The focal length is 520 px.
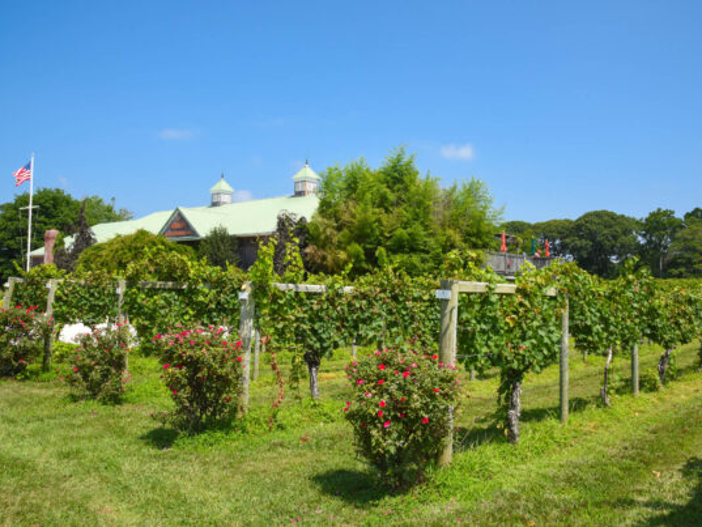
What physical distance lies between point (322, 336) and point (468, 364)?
8.23ft

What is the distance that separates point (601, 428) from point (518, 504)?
11.0 ft

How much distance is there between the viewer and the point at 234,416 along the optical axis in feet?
23.3

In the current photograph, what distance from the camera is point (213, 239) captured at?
32450mm

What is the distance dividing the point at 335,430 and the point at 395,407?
2887mm

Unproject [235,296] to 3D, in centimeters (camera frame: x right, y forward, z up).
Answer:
(-207, 930, -59)

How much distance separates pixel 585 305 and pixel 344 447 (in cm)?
426

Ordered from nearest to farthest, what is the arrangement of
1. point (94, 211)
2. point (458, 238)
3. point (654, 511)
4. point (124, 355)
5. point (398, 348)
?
point (654, 511) → point (398, 348) → point (124, 355) → point (458, 238) → point (94, 211)

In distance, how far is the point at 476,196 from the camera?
88.6 ft

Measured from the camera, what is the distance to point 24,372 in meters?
10.8

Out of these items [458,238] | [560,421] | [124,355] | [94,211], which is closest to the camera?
[560,421]

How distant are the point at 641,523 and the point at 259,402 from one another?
243 inches

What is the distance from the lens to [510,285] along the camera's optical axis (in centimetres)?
660

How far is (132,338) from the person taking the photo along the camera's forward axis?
9.63m

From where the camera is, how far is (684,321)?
36.4ft

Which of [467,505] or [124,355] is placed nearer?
[467,505]

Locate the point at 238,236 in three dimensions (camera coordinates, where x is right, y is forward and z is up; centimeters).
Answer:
(-780, 3582, 191)

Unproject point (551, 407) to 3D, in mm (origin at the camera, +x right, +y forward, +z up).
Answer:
(3305, 8511, -2375)

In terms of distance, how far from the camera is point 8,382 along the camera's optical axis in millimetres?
10322

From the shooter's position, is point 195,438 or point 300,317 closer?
point 195,438

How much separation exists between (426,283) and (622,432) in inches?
140

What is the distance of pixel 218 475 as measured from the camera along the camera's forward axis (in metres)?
5.43

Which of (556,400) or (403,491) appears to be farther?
(556,400)
